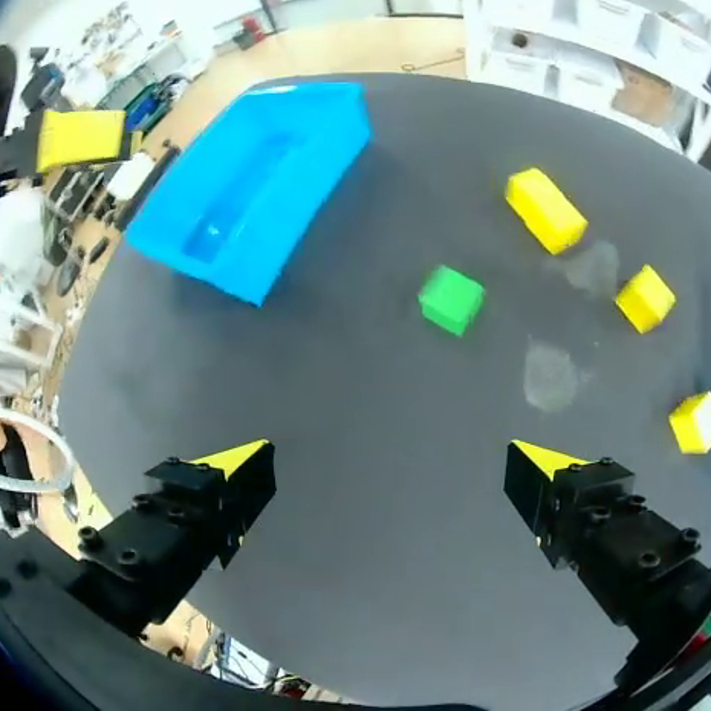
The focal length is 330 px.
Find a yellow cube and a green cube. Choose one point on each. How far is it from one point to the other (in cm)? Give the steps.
Yellow cube: pixel (549, 214), depth ≈ 20.8 cm
Green cube: pixel (450, 298), depth ≈ 19.9 cm
Gap in the image plane ≈ 10.2 cm
Depth gap = 20.8 − 19.9 = 0.9 cm
Straight-line distance = √(gap in the image plane² + depth gap²) = √(10.2² + 0.9²) = 10.2 cm
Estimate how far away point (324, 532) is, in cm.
19.1
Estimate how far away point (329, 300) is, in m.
0.243
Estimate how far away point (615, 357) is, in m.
0.198
